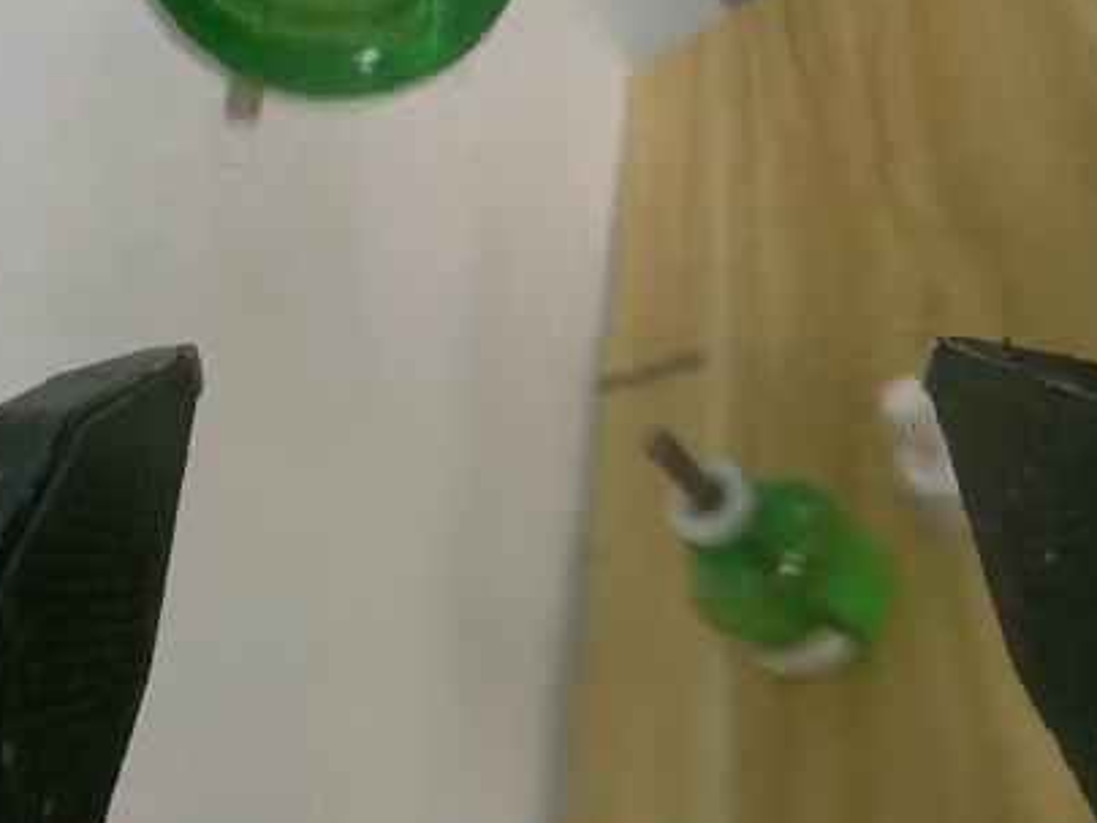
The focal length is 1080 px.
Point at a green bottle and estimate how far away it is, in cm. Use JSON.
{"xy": [791, 579], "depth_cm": 24.7}
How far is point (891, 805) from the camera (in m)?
0.223
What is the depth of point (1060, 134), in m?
0.322
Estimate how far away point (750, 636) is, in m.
0.256
